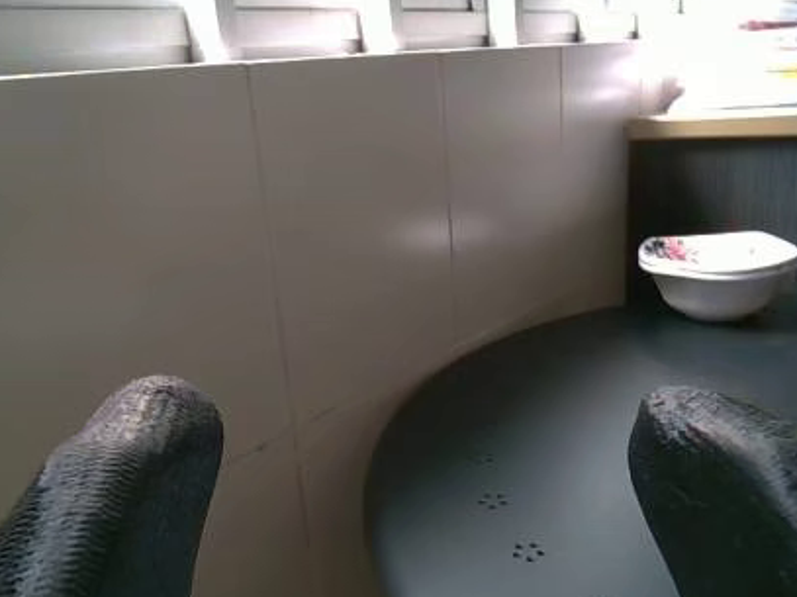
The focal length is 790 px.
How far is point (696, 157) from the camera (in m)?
0.80
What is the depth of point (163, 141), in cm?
40.8
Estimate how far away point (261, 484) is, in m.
0.50
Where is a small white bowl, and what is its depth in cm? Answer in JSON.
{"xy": [717, 278], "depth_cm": 63.8}
